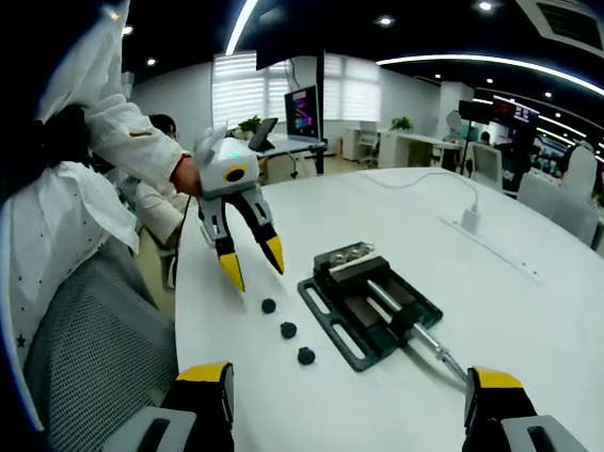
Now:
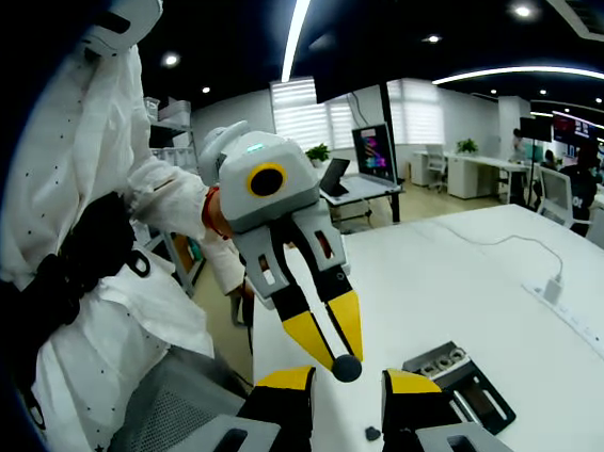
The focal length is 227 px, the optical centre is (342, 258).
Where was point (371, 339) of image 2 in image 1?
[287, 253]
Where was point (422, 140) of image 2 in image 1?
[356, 116]
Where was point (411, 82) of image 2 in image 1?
[354, 61]
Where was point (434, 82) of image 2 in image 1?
[378, 63]
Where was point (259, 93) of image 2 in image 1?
[202, 66]
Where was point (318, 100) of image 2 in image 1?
[257, 71]
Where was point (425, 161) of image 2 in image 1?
[357, 136]
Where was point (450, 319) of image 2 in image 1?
[365, 237]
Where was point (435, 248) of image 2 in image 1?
[354, 191]
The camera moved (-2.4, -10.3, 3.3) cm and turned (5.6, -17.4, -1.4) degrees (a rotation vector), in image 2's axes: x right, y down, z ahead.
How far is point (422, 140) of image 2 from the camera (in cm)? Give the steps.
Match in image 1: (356, 116)
Lens distortion: too large to triangulate
Estimated depth ≈ 417.0 cm
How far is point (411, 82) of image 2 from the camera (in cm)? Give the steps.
Match in image 1: (354, 61)
Lens distortion: too large to triangulate
Estimated depth ≈ 356.1 cm
